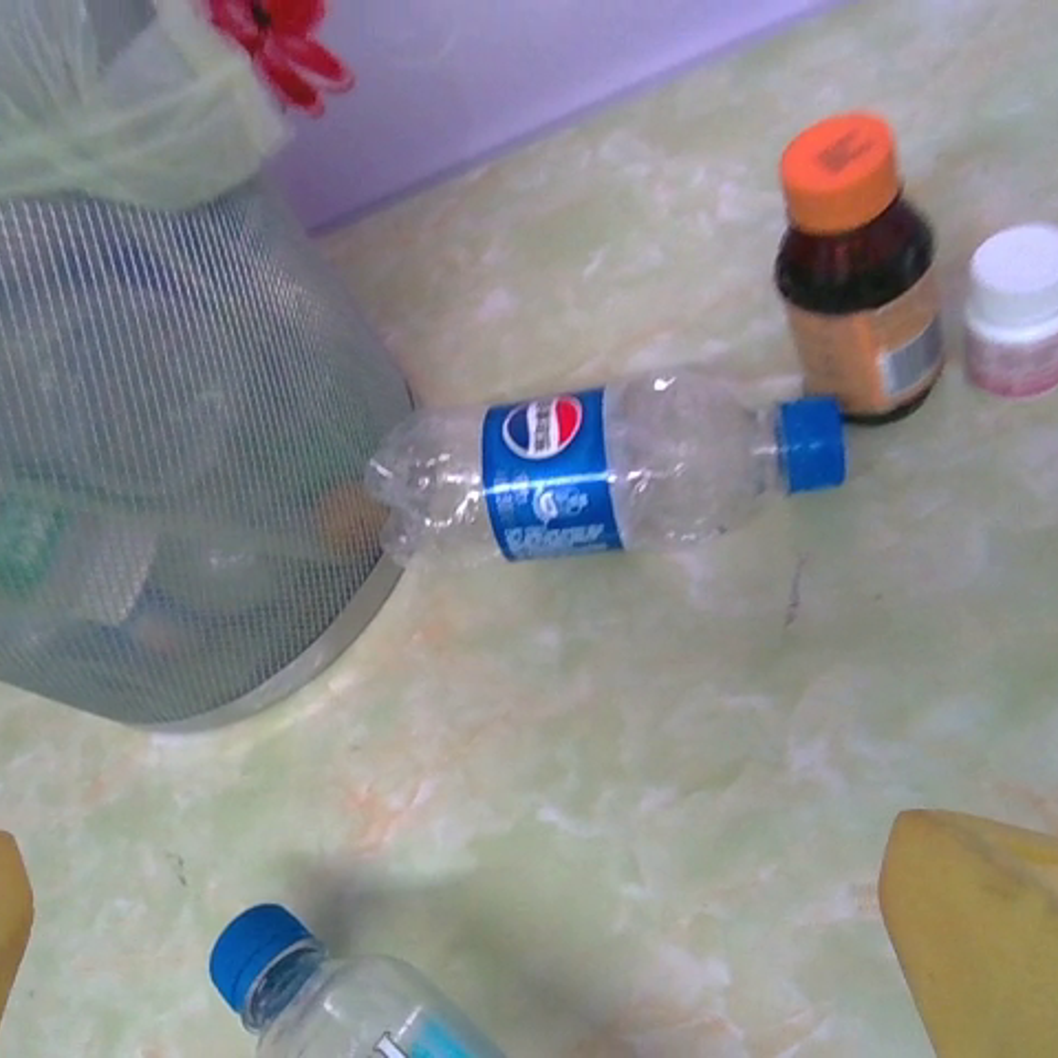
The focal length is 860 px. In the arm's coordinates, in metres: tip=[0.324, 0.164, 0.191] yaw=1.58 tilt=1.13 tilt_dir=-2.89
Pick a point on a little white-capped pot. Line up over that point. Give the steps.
Little white-capped pot: at (1019, 309)
Where the gripper would land: (774, 1028)
Gap right in the picture ≈ 0.118 m
Gap up in the picture ≈ 0.168 m
Picture right, in the arm's axes = (cos(yaw), sin(yaw)) = (cos(1.58), sin(1.58)) = (-0.009, 1.000)
Picture up, in the arm's axes = (-sin(yaw), cos(yaw)) = (-1.000, -0.009)
Move = gap right * picture right + gap up * picture up = 0.118 * (-0.009, 1.000) + 0.168 * (-1.000, -0.009) = (-0.169, 0.116) m
New position = tip + move = (0.324, 0.164) + (-0.169, 0.116) = (0.155, 0.280) m
Length of the move = sqrt((-0.169)^2 + 0.116^2) = 0.205 m
Lined up before moving (within 0.02 m)? 0.205 >= 0.02, so no
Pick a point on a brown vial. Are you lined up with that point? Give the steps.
Brown vial: at (854, 276)
Where the gripper would land: (774, 1028)
Gap right in the picture ≈ 0.078 m
Gap up in the picture ≈ 0.174 m
Picture right, in the arm's axes = (cos(yaw), sin(yaw)) = (cos(1.58), sin(1.58)) = (-0.009, 1.000)
Picture up, in the arm's axes = (-sin(yaw), cos(yaw)) = (-1.000, -0.009)
Move = gap right * picture right + gap up * picture up = 0.078 * (-0.009, 1.000) + 0.174 * (-1.000, -0.009) = (-0.175, 0.076) m
New position = tip + move = (0.324, 0.164) + (-0.175, 0.076) = (0.149, 0.240) m
Length of the move = sqrt((-0.175)^2 + 0.076^2) = 0.191 m
Lined up (within 0.02 m)? 0.191 >= 0.02, so no
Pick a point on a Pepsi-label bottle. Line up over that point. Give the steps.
Pepsi-label bottle: at (618, 470)
Where the gripper would land: (774, 1028)
Gap right in the picture ≈ -0.003 m
Gap up in the picture ≈ 0.150 m
Picture right, in the arm's axes = (cos(yaw), sin(yaw)) = (cos(1.58), sin(1.58)) = (-0.009, 1.000)
Picture up, in the arm's axes = (-sin(yaw), cos(yaw)) = (-1.000, -0.009)
Move = gap right * picture right + gap up * picture up = -0.003 * (-0.009, 1.000) + 0.150 * (-1.000, -0.009) = (-0.150, -0.004) m
New position = tip + move = (0.324, 0.164) + (-0.150, -0.004) = (0.174, 0.160) m
Length of the move = sqrt((-0.150)^2 + (-0.004)^2) = 0.150 m
Lined up before moving (within 0.02 m)? 0.150 >= 0.02, so no
